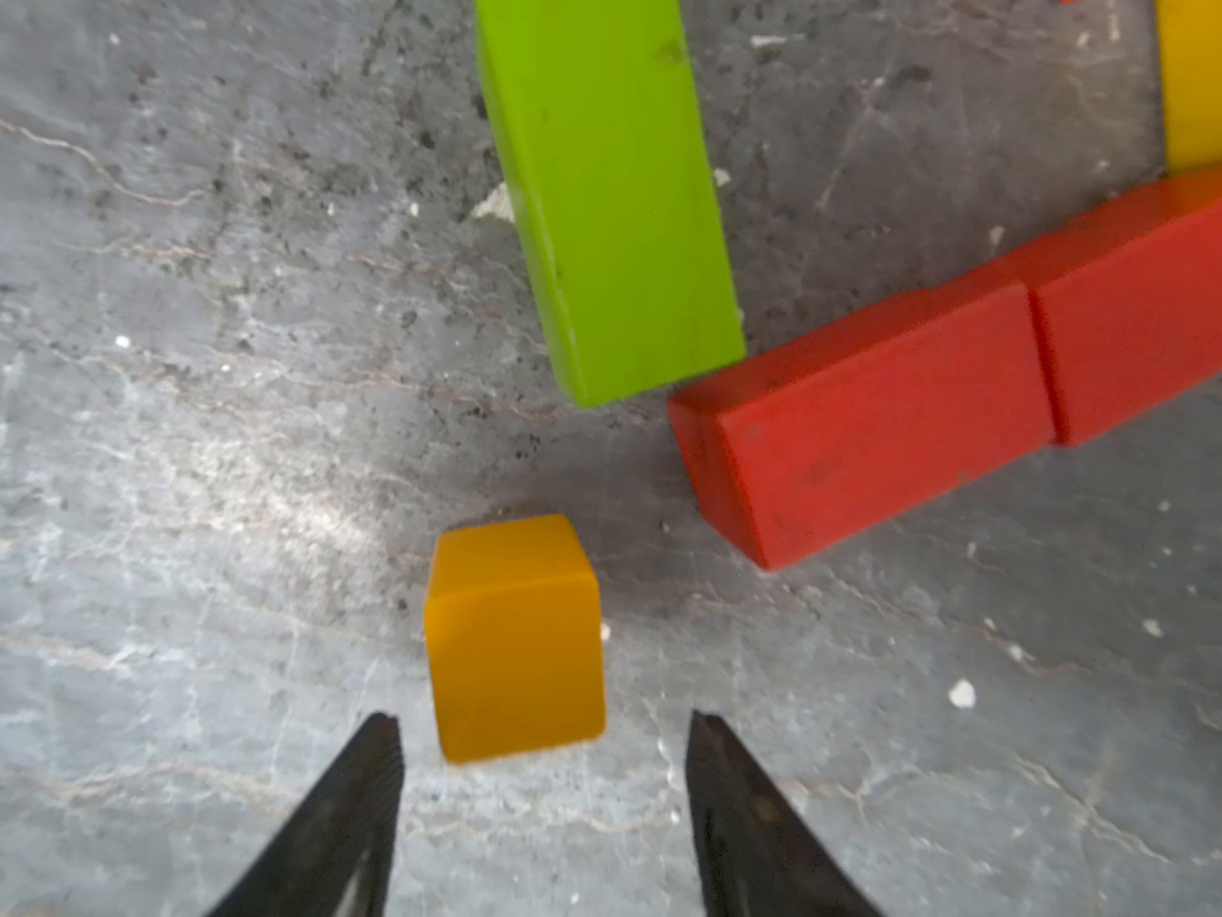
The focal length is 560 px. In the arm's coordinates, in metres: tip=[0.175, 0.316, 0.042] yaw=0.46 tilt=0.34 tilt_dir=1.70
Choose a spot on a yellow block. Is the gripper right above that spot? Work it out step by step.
Yellow block: at (511, 600)
Where the gripper would land: (557, 727)
Error right in the picture ≈ -0.008 m
Error up in the picture ≈ 0.023 m
Picture right, in the arm's axes = (cos(yaw), sin(yaw)) = (cos(0.46), sin(0.46)) = (0.896, 0.444)
Picture up, in the arm's axes = (-sin(yaw), cos(yaw)) = (-0.444, 0.896)
Move = error right × picture right + error up × picture up = -0.008 × (0.896, 0.444) + 0.023 × (-0.444, 0.896) = (-0.017, 0.017) m
New position = tip + move = (0.175, 0.316) + (-0.017, 0.017) = (0.158, 0.333) m
Length of the move = √((-0.017)² + 0.017²) = 0.024 m
Lined up (within 0.02 m)? 0.024 ≥ 0.02, so no
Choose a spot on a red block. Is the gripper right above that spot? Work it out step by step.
Red block: at (863, 419)
Where the gripper would land: (557, 727)
Error right in the picture ≈ 0.053 m
Error up in the picture ≈ 0.051 m
Picture right, in the arm's axes = (cos(yaw), sin(yaw)) = (cos(0.46), sin(0.46)) = (0.896, 0.444)
Picture up, in the arm's axes = (-sin(yaw), cos(yaw)) = (-0.444, 0.896)
Move = error right × picture right + error up × picture up = 0.053 × (0.896, 0.444) + 0.051 × (-0.444, 0.896) = (0.025, 0.069) m
New position = tip + move = (0.175, 0.316) + (0.025, 0.069) = (0.200, 0.385) m
Length of the move = √(0.025² + 0.069²) = 0.073 m
Lined up (within 0.02 m)? 0.073 ≥ 0.02, so no
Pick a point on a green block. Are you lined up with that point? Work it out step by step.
Green block: at (578, 21)
Where the gripper would land: (557, 727)
Error right in the picture ≈ 0.002 m
Error up in the picture ≈ 0.106 m
Picture right, in the arm's axes = (cos(yaw), sin(yaw)) = (cos(0.46), sin(0.46)) = (0.896, 0.444)
Picture up, in the arm's axes = (-sin(yaw), cos(yaw)) = (-0.444, 0.896)
Move = error right × picture right + error up × picture up = 0.002 × (0.896, 0.444) + 0.106 × (-0.444, 0.896) = (-0.045, 0.096) m
New position = tip + move = (0.175, 0.316) + (-0.045, 0.096) = (0.130, 0.412) m
Length of the move = √((-0.045)² + 0.096²) = 0.106 m
Lined up (within 0.02 m)? 0.106 ≥ 0.02, so no
